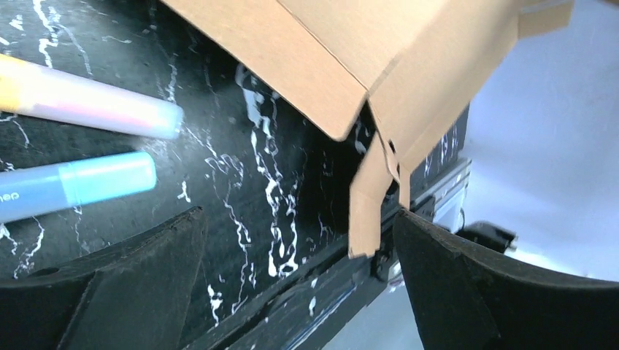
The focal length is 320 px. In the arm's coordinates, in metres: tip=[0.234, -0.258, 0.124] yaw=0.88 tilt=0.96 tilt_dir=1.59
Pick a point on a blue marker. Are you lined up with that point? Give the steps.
Blue marker: at (41, 189)
Where the gripper would land, going straight down: (186, 170)
Error right in the picture ≈ -0.081 m
Error up in the picture ≈ 0.011 m (as if seen from straight overhead; perspective puts the point's pixel below the landing spot)
Picture right, in the arm's axes = (cos(yaw), sin(yaw)) = (cos(0.88), sin(0.88)) = (0.637, 0.771)
Picture up, in the arm's axes = (-sin(yaw), cos(yaw)) = (-0.771, 0.637)
Move = error right × picture right + error up × picture up = -0.081 × (0.637, 0.771) + 0.011 × (-0.771, 0.637) = (-0.060, -0.055) m
Goal = tip + move = (0.234, -0.258) + (-0.060, -0.055) = (0.174, -0.313) m
Distance to move = √((-0.060)² + (-0.055)²) = 0.081 m
Lined up (within 0.02 m)? 0.081 ≥ 0.02, so no
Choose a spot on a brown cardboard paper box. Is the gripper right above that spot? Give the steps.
Brown cardboard paper box: at (321, 69)
Where the gripper would land, going straight down: (186, 170)
Error right in the picture ≈ 0.056 m
Error up in the picture ≈ 0.067 m
Picture right, in the arm's axes = (cos(yaw), sin(yaw)) = (cos(0.88), sin(0.88)) = (0.637, 0.771)
Picture up, in the arm's axes = (-sin(yaw), cos(yaw)) = (-0.771, 0.637)
Move = error right × picture right + error up × picture up = 0.056 × (0.637, 0.771) + 0.067 × (-0.771, 0.637) = (-0.016, 0.086) m
Goal = tip + move = (0.234, -0.258) + (-0.016, 0.086) = (0.218, -0.172) m
Distance to move = √((-0.016)² + 0.086²) = 0.087 m
Lined up (within 0.02 m)? 0.087 ≥ 0.02, so no
